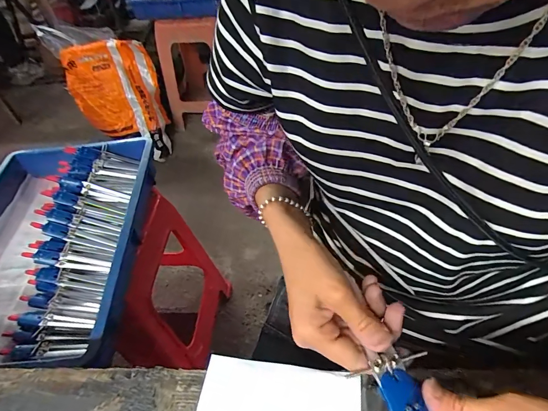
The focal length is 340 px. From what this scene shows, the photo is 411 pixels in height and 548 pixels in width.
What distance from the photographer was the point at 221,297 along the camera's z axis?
38.38 inches

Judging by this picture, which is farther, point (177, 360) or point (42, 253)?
point (177, 360)

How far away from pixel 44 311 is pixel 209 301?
42.6 cm

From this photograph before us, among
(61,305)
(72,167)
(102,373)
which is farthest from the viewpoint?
(72,167)

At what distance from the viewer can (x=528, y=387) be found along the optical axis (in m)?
0.315

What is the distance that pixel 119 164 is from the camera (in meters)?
0.689

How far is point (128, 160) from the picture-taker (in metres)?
0.713

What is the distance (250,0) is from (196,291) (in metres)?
0.970

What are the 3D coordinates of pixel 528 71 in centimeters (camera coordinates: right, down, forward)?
(12.9, -6.8, 17.3)

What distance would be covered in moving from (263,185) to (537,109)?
0.227m

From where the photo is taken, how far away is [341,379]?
11.18 inches

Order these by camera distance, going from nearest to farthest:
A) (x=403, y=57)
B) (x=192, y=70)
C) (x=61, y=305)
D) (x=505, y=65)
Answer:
(x=505, y=65)
(x=403, y=57)
(x=61, y=305)
(x=192, y=70)

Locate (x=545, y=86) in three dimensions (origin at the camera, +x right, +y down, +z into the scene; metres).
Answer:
(0.138, -0.060, 0.174)

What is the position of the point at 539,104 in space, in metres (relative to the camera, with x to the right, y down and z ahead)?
(0.141, -0.053, 0.182)

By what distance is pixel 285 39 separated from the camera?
0.846 ft

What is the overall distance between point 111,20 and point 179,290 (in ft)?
7.183

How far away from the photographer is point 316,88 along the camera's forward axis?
265 millimetres

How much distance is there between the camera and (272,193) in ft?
1.161

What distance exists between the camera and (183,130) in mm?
1549

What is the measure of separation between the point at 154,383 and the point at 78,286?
30.3 centimetres

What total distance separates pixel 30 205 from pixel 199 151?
3.288 ft

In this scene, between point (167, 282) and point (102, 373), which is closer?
point (102, 373)

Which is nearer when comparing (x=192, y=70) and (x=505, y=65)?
(x=505, y=65)
